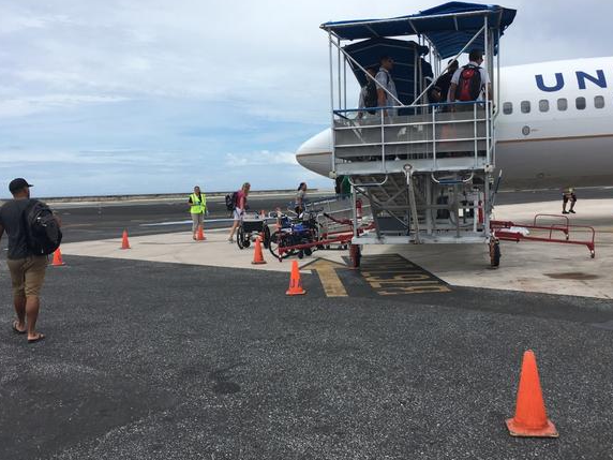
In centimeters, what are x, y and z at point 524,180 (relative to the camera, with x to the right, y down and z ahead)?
(632, -143, 1439)

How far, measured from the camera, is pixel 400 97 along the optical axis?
12490 mm

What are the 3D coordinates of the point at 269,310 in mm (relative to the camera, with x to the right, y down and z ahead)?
(-503, 1103, 6992)

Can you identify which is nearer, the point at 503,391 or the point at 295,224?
the point at 503,391

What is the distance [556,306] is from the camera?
6566mm

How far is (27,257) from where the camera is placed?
6042 millimetres

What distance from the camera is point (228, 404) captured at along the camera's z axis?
4.02m

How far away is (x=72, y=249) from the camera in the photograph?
15843mm

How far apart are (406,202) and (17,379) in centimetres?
704

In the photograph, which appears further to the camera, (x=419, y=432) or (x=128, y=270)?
(x=128, y=270)

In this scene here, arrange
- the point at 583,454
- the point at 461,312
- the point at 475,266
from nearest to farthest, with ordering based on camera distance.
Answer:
the point at 583,454, the point at 461,312, the point at 475,266

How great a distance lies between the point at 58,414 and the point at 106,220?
99.1 feet

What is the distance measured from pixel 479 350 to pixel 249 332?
2584mm

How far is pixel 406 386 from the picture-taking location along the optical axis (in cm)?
420

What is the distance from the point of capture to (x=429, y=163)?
29.0 feet

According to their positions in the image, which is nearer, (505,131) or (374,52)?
(374,52)

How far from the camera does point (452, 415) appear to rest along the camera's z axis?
3.64m

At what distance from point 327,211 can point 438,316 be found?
6794 millimetres

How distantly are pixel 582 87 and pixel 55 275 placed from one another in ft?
44.8

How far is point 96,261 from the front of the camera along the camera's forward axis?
12.9 metres

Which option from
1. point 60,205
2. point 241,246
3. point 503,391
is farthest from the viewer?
point 60,205

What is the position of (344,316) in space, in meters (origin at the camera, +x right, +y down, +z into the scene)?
(0.49, 1.11, 6.48)

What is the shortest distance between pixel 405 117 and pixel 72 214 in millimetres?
37773
